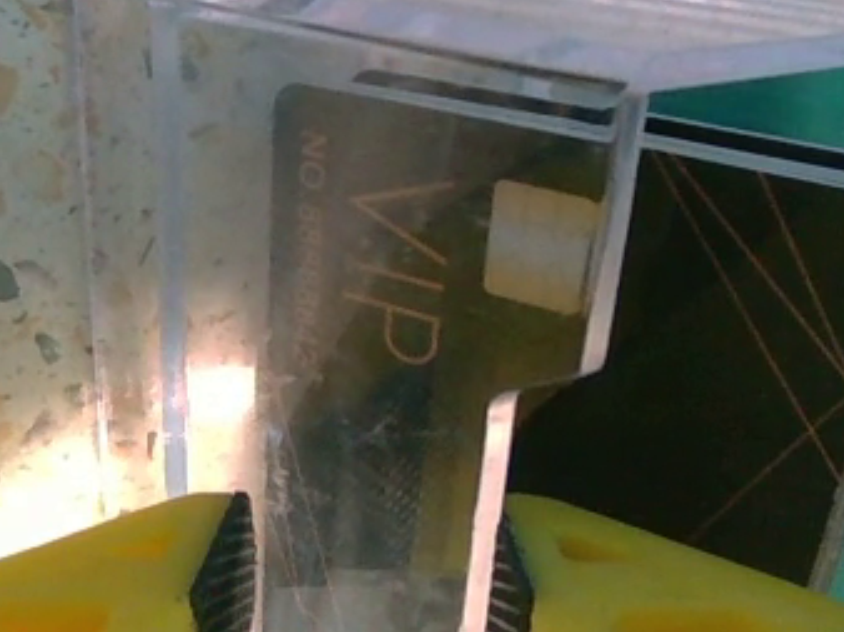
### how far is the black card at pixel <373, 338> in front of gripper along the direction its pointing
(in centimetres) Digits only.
1.1

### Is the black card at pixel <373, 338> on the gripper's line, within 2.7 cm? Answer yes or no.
Yes

